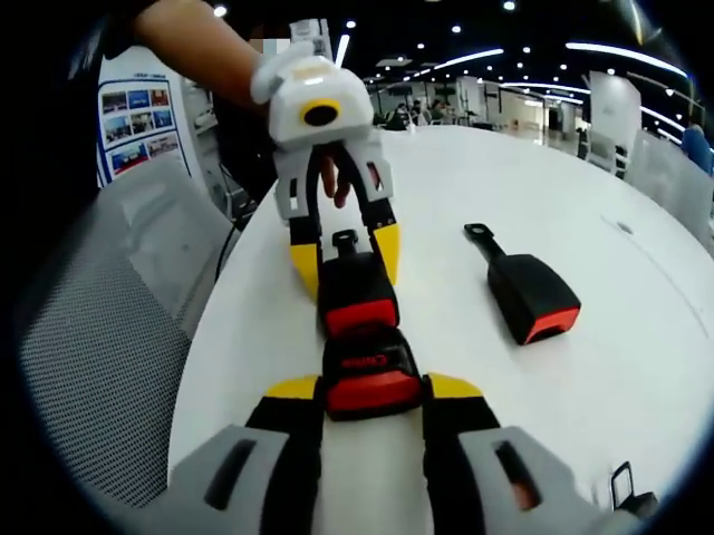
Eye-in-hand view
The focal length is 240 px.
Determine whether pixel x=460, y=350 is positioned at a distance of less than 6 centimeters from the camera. no
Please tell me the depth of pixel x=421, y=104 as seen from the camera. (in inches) It's about 180 inches away.
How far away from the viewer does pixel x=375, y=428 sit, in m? About 0.11 meters.
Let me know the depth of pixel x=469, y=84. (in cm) Its depth is about 385 centimeters.
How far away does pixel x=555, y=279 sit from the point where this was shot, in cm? Its depth is about 13 centimeters.
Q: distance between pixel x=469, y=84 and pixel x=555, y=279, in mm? About 6305 millimeters.
